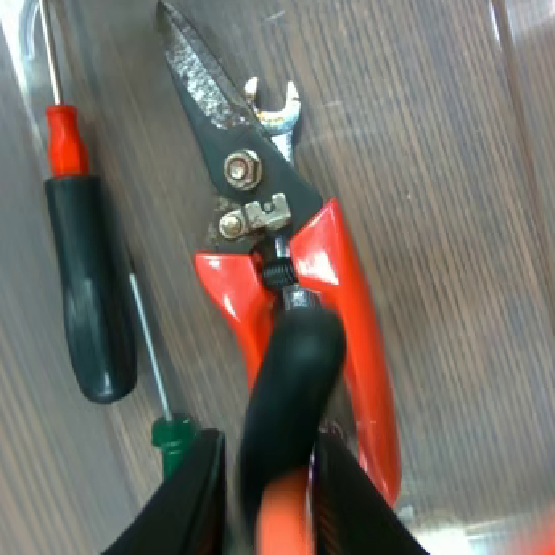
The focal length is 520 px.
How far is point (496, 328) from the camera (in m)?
0.179
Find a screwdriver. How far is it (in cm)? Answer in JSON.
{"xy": [100, 338], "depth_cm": 17.3}
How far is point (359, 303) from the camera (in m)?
0.156
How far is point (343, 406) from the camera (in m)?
0.161
